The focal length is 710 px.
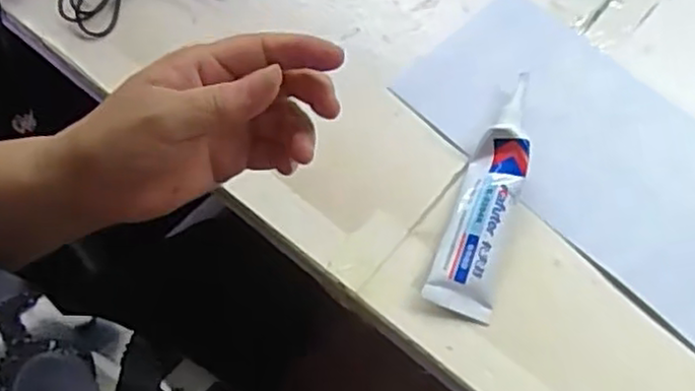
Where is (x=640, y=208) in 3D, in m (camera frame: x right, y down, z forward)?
(0.164, 0.007, 0.392)

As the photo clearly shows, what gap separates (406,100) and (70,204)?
0.676 feet

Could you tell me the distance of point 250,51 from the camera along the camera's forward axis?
328 millimetres

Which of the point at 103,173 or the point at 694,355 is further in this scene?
the point at 694,355

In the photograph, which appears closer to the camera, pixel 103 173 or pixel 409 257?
pixel 103 173

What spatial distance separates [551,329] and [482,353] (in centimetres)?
4.0

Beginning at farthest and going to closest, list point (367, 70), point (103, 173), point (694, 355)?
point (367, 70) → point (694, 355) → point (103, 173)

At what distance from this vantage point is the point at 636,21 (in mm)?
456

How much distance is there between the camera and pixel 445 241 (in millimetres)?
391

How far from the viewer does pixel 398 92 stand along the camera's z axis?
44.3 cm

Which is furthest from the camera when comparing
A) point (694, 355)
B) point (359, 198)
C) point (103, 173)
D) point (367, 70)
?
point (367, 70)

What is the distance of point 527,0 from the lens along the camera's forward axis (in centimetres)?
46.4

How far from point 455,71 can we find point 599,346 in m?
0.18

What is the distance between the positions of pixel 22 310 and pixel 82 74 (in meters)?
0.19

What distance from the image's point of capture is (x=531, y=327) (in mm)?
376

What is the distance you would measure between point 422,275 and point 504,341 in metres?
0.06

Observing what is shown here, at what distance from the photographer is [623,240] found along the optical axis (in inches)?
15.28

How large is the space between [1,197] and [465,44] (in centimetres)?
27.9

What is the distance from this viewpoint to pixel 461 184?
0.41 metres

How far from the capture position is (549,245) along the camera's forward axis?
1.280 feet

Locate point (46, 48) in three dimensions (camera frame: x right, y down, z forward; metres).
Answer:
(-0.200, -0.098, 0.478)

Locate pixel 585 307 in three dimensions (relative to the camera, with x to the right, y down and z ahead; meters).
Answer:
(0.129, 0.060, 0.382)

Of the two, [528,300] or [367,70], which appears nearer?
[528,300]
